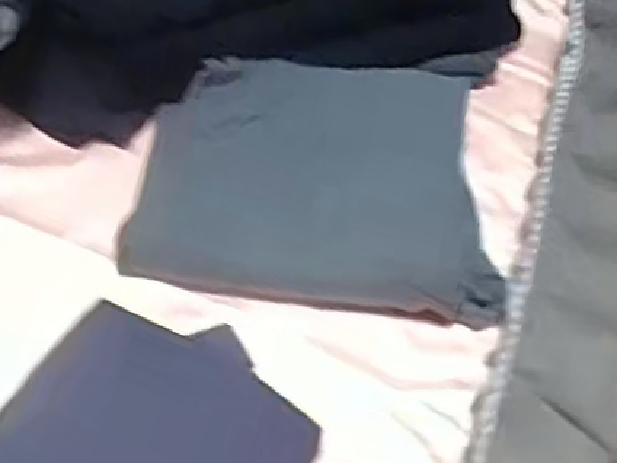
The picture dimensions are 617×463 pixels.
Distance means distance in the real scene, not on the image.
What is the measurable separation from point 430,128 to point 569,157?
0.146m

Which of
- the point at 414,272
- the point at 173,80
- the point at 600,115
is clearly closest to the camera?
the point at 414,272

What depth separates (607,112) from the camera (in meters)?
0.845

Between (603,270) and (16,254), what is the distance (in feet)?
1.529

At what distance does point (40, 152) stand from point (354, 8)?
0.274m

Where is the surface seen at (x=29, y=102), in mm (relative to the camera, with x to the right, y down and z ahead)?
(-222, -104, 744)

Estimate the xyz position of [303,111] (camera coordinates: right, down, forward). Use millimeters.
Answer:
(-3, -85, 652)

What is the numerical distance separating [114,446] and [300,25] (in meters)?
0.364

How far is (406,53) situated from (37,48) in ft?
0.967

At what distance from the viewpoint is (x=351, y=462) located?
0.589m

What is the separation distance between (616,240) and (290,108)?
32.4 cm

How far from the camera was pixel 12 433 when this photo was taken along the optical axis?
749mm

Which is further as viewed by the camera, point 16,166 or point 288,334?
point 16,166

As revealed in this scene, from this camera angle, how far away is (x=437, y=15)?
734 millimetres

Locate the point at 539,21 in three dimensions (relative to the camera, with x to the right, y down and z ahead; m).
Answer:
(0.208, -0.189, 0.816)

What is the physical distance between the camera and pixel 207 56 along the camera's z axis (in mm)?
721

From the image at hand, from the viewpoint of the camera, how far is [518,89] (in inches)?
30.81

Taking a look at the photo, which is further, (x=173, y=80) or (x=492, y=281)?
(x=173, y=80)

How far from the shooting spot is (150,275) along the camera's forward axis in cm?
66.0

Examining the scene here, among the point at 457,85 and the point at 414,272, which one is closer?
the point at 414,272

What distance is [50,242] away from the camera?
689 mm

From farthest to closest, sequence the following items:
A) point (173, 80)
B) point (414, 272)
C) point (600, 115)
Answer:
point (600, 115) > point (173, 80) > point (414, 272)

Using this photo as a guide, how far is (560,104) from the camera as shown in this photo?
0.801 metres
